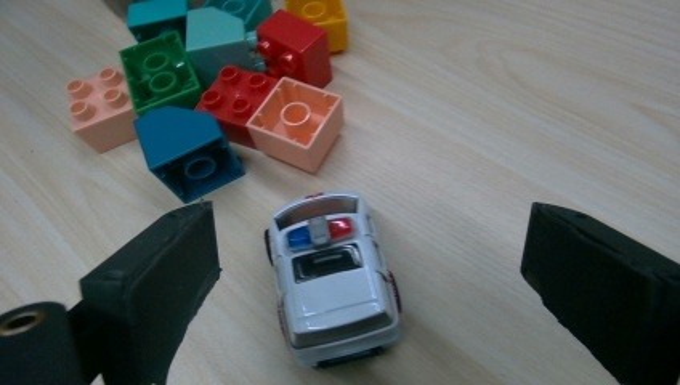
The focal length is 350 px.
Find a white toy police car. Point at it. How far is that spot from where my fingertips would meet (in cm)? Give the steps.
Where the fingertips would meet: pixel (366, 212), depth: about 11.2 cm
White toy police car: pixel (332, 278), depth: about 10.3 cm
Forward = object depth - fingertip depth = 10.3 - 11.2 = -0.9 cm
Right of the fingertips: about -1.1 cm
Down from the fingertips: about 1.9 cm
Straight-line distance = sqrt(forward^2 + right^2 + down^2) = sqrt((-0.9)^2 + (-1.1)^2 + 1.9^2) = 2.4 cm
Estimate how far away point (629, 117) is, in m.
0.170
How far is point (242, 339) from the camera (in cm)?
13.3
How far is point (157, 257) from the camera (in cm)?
6.6
